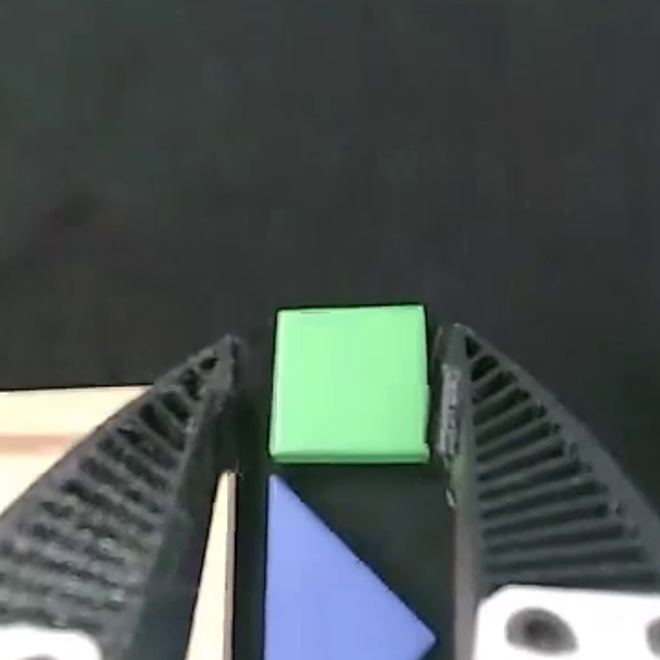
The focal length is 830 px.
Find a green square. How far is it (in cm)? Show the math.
Location: (349, 384)
Opposite edges: (350, 307), (350, 462)
Apparent size = 462 - 307 = 155 px
Actual size ~ 3.6 cm
Distance from the camera = focal length * actual size / apparent size = 830 * 3.6 / 155 = 19.3 cm
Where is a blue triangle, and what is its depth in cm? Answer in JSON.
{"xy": [327, 607], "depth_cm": 17.4}
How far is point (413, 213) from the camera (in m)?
0.220
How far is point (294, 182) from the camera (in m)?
0.228
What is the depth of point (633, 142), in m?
0.225
